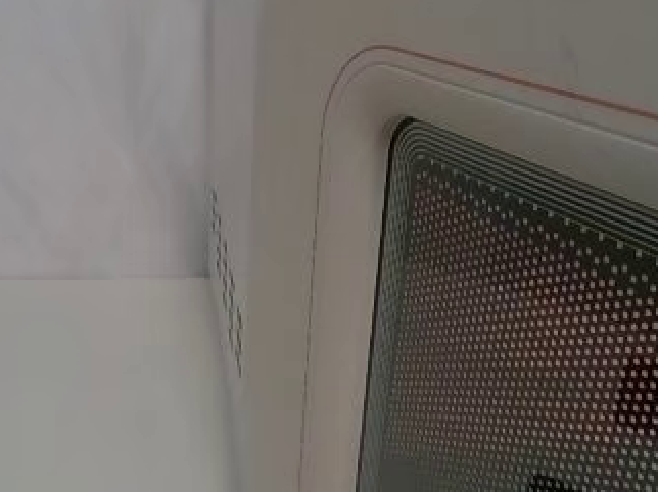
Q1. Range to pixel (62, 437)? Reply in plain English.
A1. I'd say 38 cm.

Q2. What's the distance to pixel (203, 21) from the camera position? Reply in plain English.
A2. I'd estimate 50 cm.

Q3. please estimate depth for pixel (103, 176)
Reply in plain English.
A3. Pixel (103, 176) sits about 53 cm away.

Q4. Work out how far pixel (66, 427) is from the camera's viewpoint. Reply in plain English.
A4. 39 cm, roughly.

